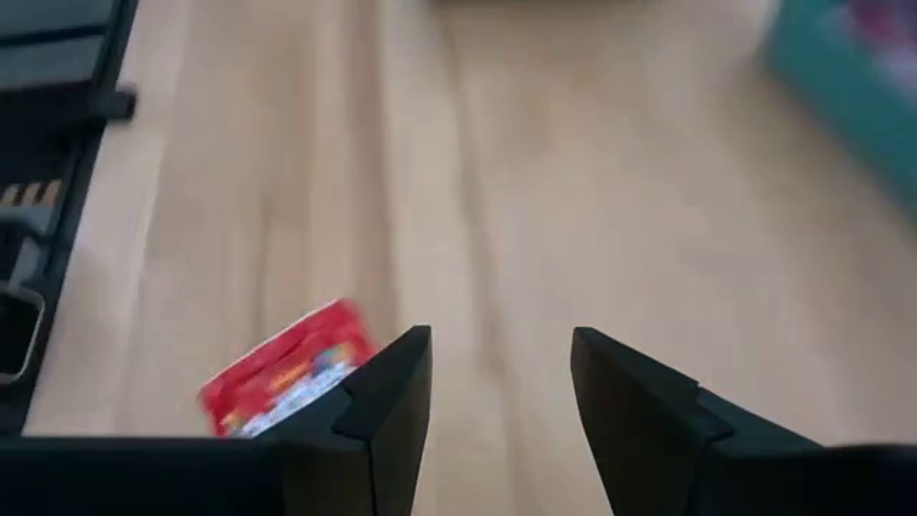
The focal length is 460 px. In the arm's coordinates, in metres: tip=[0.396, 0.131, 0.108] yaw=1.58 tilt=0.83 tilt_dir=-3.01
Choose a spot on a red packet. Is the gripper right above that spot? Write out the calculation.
Red packet: at (301, 363)
Where the gripper would land: (520, 411)
Error right in the picture ≈ -0.099 m
Error up in the picture ≈ 0.021 m
Picture right, in the arm's axes = (cos(yaw), sin(yaw)) = (cos(1.58), sin(1.58)) = (-0.009, 1.000)
Picture up, in the arm's axes = (-sin(yaw), cos(yaw)) = (-1.000, -0.009)
Move = error right × picture right + error up × picture up = -0.099 × (-0.009, 1.000) + 0.021 × (-1.000, -0.009) = (-0.020, -0.099) m
Target = tip + move = (0.396, 0.131) + (-0.020, -0.099) = (0.376, 0.032) m
Distance to move = √((-0.020)² + (-0.099)²) = 0.101 m
Lined up (within 0.02 m)? 0.101 ≥ 0.02, so no
